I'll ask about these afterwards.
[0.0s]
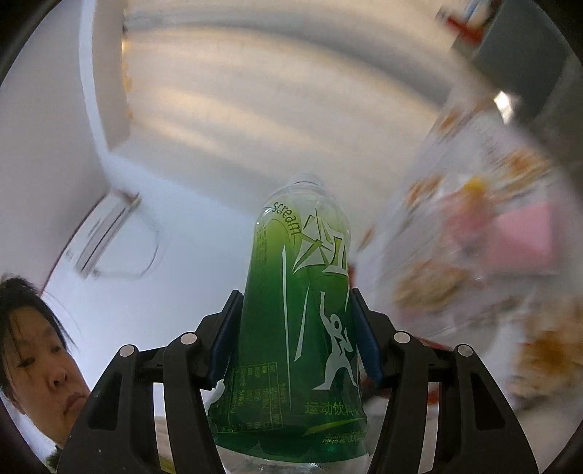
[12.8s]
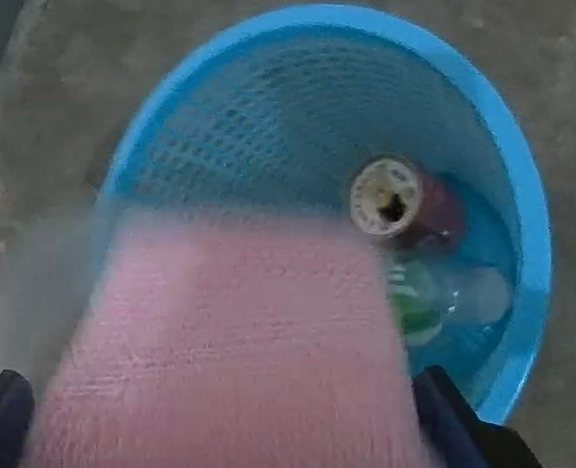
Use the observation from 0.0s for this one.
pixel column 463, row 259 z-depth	31.1 centimeters
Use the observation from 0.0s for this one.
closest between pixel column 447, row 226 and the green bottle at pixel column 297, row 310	The green bottle at pixel column 297, row 310
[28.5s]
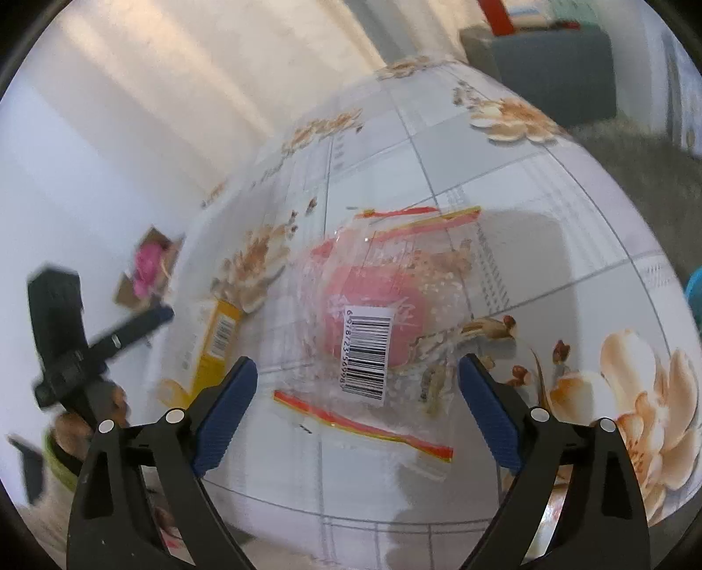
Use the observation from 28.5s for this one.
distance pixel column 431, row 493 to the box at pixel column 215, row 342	20.5 centimeters
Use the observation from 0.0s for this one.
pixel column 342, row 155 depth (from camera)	119.9 centimeters
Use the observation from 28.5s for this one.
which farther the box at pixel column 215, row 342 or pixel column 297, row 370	The box at pixel column 215, row 342
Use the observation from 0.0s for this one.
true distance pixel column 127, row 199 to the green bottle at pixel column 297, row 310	218.9 centimeters
